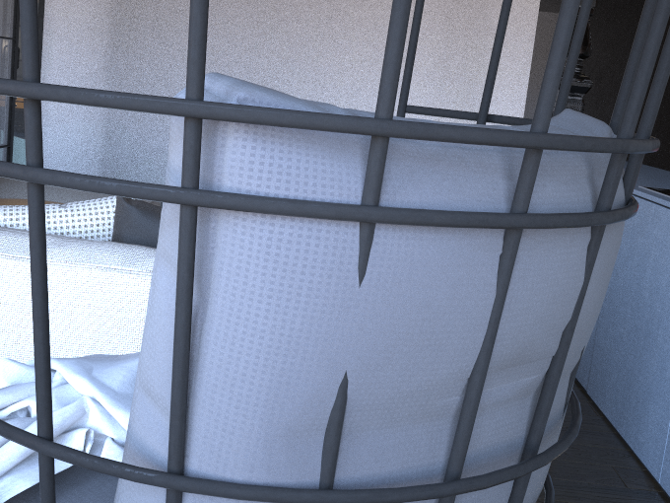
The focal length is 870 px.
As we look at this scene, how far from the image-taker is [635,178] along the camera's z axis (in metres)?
0.81

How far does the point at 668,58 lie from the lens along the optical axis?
0.79 m

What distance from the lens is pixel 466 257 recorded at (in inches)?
24.5

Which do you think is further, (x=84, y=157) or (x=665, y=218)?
(x=84, y=157)

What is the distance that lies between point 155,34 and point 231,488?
6.77 m

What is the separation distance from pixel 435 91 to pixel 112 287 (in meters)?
5.36

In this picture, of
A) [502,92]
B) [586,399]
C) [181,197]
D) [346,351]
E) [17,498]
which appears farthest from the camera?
[502,92]

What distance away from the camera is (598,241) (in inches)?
28.3

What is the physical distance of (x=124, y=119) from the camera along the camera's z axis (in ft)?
23.3

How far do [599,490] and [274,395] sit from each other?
2301 mm

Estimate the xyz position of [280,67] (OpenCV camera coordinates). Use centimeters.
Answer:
(-44, -149, 701)

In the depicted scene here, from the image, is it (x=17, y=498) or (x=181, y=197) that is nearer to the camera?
(x=181, y=197)

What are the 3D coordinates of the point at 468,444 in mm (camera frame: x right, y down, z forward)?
(102, 147, 684)

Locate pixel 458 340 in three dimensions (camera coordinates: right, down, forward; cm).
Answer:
(9, 6, 64)

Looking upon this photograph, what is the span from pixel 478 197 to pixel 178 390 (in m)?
0.25

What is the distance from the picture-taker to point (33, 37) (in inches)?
22.4

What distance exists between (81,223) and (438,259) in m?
1.89

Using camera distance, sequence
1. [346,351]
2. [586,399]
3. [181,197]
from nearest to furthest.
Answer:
1. [181,197]
2. [346,351]
3. [586,399]

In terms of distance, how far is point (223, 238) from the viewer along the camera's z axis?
1.93 feet

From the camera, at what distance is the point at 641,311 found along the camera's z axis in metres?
3.02

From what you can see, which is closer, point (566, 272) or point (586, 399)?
point (566, 272)

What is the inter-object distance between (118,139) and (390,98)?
22.5 ft

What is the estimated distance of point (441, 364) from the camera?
0.65 meters
